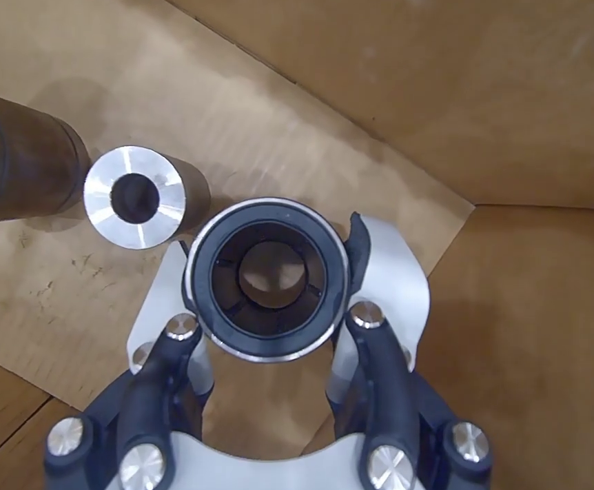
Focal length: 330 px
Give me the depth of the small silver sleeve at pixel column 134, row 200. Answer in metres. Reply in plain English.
In this image, the depth of the small silver sleeve at pixel column 134, row 200 is roughly 0.123 metres.
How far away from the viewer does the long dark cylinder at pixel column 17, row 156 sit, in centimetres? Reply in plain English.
From the lens, the long dark cylinder at pixel column 17, row 156 is about 10.9 centimetres away.
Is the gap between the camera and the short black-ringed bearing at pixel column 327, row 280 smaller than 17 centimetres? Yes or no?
Yes
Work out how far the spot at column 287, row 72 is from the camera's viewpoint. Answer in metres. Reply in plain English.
The spot at column 287, row 72 lies at roughly 0.152 metres from the camera.
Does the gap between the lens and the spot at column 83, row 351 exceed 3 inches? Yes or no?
Yes
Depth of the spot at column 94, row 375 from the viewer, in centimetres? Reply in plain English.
The depth of the spot at column 94, row 375 is 17.5 centimetres.
